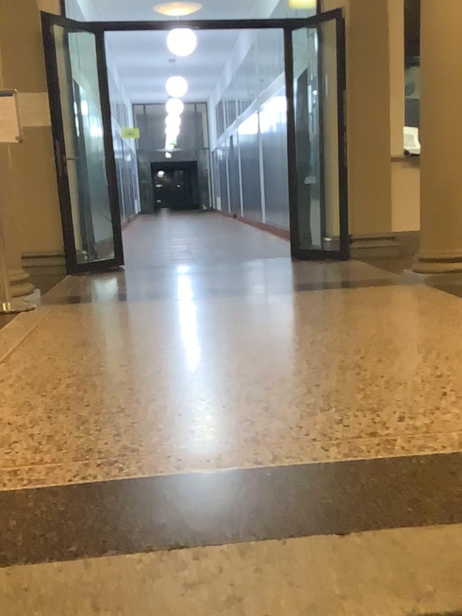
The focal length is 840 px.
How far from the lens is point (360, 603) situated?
140 centimetres

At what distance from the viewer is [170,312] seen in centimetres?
477

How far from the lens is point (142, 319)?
4588 millimetres

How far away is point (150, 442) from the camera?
2392 millimetres

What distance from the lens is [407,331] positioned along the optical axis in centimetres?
390

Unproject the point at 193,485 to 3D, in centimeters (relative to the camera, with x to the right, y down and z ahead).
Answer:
(-9, 43, 202)

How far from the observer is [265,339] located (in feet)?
12.7

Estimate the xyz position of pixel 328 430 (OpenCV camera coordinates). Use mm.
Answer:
(284, 358, 2418)

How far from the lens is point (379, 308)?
460 cm

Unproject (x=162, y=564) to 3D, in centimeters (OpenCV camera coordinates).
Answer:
(-13, 50, 160)

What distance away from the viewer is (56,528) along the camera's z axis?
1807 mm

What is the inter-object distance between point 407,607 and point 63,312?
3916 mm

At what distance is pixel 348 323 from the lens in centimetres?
418
